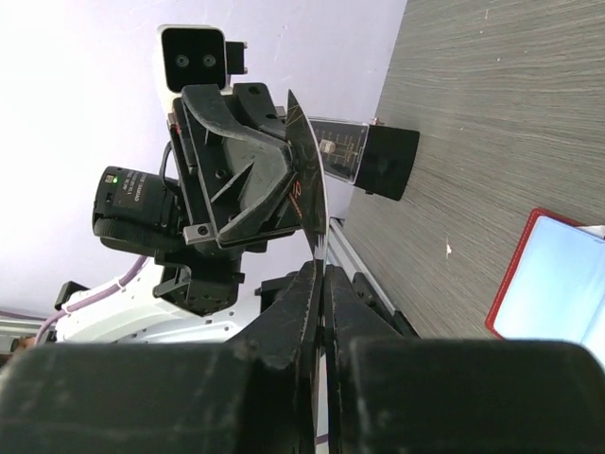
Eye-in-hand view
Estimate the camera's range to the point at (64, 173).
About 69.7 cm.
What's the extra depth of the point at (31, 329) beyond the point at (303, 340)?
About 65.2 cm.
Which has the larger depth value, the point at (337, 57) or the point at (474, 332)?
The point at (337, 57).
